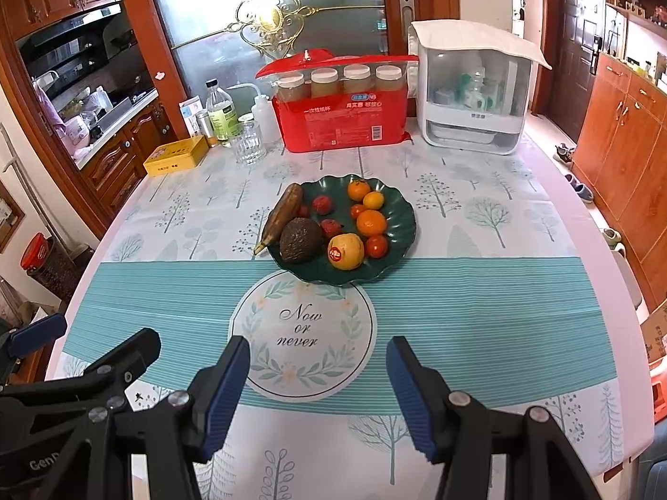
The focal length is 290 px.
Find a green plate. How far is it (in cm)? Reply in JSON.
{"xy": [397, 210], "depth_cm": 46.7}
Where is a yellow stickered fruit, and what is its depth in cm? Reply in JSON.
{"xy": [346, 248], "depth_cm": 38.6}
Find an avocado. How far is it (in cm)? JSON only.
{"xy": [302, 244], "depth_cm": 40.9}
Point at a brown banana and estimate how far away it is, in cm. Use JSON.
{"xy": [288, 203], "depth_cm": 44.9}
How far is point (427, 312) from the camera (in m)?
0.369
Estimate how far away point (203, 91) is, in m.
0.716
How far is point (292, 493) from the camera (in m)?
0.253
